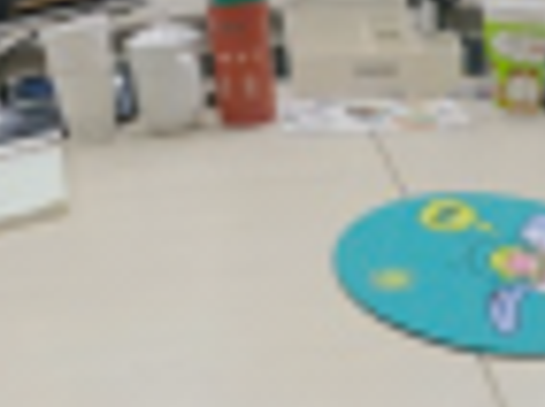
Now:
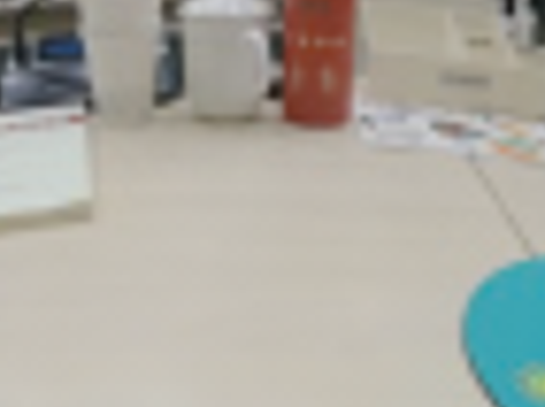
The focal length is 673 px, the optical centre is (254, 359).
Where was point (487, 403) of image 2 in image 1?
[343, 295]
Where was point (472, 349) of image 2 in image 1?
[339, 264]
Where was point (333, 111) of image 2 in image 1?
[260, 111]
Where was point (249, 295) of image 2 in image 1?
[180, 249]
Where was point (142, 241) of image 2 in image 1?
[104, 224]
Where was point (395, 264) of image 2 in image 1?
[292, 216]
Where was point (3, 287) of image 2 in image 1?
[4, 266]
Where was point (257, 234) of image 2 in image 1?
[190, 209]
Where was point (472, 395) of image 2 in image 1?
[334, 291]
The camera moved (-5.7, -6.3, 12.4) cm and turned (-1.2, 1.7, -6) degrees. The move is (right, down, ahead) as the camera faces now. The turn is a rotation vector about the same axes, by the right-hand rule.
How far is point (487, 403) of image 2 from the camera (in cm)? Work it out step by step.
Same point in image 1: (343, 295)
Lens distortion: too large to triangulate
Depth by eye ≈ 29.1 cm
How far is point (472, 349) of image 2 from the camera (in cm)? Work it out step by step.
Same point in image 1: (339, 264)
Lens distortion: too large to triangulate
Depth by eye ≈ 31.8 cm
